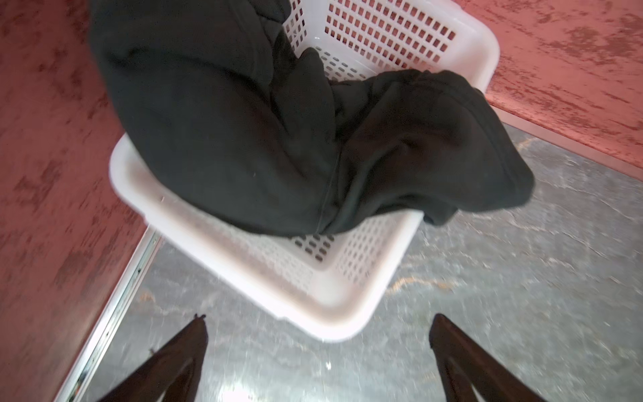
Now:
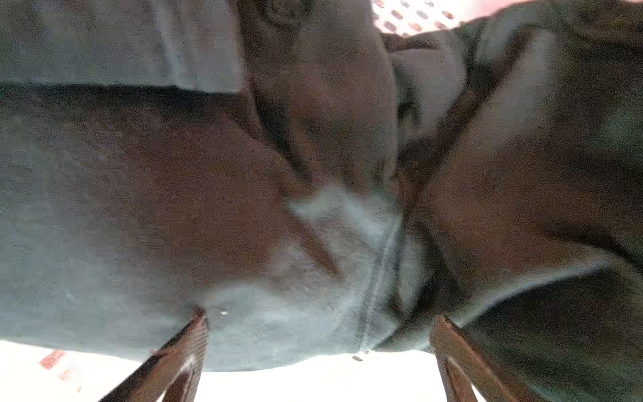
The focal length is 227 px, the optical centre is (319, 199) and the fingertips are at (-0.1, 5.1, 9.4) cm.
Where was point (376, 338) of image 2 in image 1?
[326, 220]
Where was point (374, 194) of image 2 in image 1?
[325, 148]
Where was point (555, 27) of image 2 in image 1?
[400, 80]
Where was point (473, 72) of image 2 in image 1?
[371, 97]
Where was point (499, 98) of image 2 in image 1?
[378, 105]
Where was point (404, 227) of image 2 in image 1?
[339, 165]
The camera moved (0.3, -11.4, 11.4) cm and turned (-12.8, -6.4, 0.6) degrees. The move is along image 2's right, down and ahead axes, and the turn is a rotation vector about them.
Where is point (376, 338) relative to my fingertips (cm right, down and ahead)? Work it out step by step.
Match in image 1: (326, 220)
Lens distortion: small
Corrected for the turn = (326, 220) rotated by (12.8, 6.4, -0.6) degrees = (352, 169)
Shift in y = 169 − 338 = -169 px
Pixels from centre = 169 − 199 = -30 px
Depth = (focal length × move down − pixels from centre × move ahead) ÷ shift = (227 × (-11.4) − (-30) × 11.4) ÷ (-169) = (-2587.8 − (-342)) ÷ (-169) = -2245.8 ÷ (-169) = 13.3 cm
Right of the camera ≈ 3.4 cm
Down from the camera ≈ 7.6 cm
Offset = (right, down, depth) − fingertips = (3.4, 7.6, 13.3) − (-0.1, 5.1, 9.4) = (3.5, 2.5, 3.9) cm
Is that point where the fingertips would close? no
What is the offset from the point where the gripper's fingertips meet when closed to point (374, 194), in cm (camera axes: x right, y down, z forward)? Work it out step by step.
Match in image 1: (325, 148)
Lens distortion: small
Corrected for the turn = (325, 148) rotated by (12.8, 6.4, -0.6) degrees = (351, 90)
Shift in y = 90 − 194 = -104 px
Pixels from centre = 90 − 199 = -109 px
Depth = (focal length × move down − pixels from centre × move ahead) ÷ shift = (227 × (-11.4) − (-109) × 11.4) ÷ (-104) = (-2587.8 − (-1242.6)) ÷ (-104) = -1345.2 ÷ (-104) = 12.9 cm
Right of the camera = (x − centre x) × depth ÷ focal length = (374 − 319) × 12.9 ÷ 227 = 3.1 cm
Down from the camera = (y − centre y) × depth ÷ focal length = (194 − 199) × 12.9 ÷ 227 = -0.3 cm
Offset = (right, down, depth) − fingertips = (3.1, -0.3, 12.9) − (-0.1, 5.1, 9.4) = (3.2, -5.4, 3.5) cm
Is that point where the fingertips would close? no
